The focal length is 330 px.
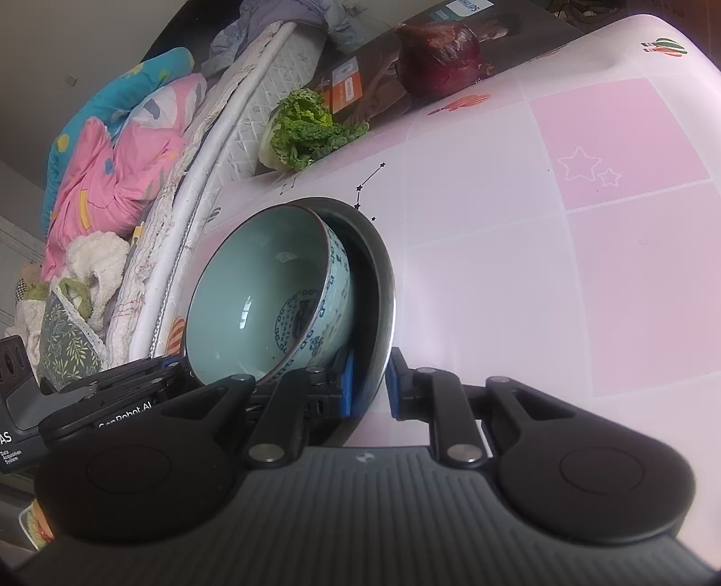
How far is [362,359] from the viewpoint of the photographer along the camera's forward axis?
0.425 ft

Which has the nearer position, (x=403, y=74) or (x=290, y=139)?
(x=403, y=74)

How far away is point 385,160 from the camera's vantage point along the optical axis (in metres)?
0.266

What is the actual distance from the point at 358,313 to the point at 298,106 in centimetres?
35.6

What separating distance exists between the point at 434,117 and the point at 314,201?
6.11 inches

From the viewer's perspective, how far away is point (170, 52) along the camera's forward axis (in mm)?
841

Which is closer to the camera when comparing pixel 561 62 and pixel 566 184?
pixel 566 184

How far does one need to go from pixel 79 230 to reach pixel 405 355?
31.06 inches

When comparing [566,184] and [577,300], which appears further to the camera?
[566,184]

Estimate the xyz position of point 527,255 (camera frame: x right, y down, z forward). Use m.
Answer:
(0.086, -0.011, 0.166)

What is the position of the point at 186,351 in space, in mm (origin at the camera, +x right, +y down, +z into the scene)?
(-102, 43, 169)

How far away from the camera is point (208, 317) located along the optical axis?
18.7 centimetres

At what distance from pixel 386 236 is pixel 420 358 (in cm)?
8.9

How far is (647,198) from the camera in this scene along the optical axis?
13.1cm

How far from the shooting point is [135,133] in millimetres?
667

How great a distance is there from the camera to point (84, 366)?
389mm

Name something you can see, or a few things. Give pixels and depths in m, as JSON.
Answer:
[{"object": "steel bowl", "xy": [383, 280], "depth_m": 0.137}, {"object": "leafy cabbage", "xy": [307, 129], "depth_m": 0.375}, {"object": "red onion", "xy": [440, 59], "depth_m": 0.281}, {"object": "pale-green ceramic bowl", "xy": [266, 293], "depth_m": 0.200}, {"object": "pink balloon-print table", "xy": [563, 280], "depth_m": 0.148}]

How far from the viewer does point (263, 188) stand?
0.458m
